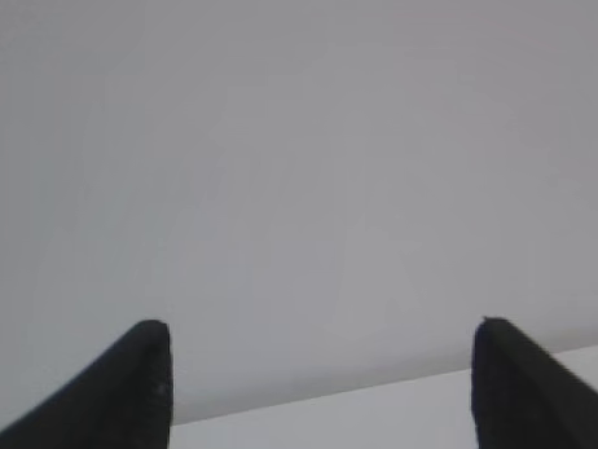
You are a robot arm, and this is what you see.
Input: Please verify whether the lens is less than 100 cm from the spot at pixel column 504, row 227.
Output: yep
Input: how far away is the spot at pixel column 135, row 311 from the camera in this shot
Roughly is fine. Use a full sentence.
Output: The distance between the lens and the spot at pixel column 135, row 311 is 47 cm.
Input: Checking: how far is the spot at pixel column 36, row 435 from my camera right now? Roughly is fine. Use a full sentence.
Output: Measured from the camera, the spot at pixel column 36, row 435 is 8 cm away.
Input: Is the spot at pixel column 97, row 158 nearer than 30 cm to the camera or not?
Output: nope
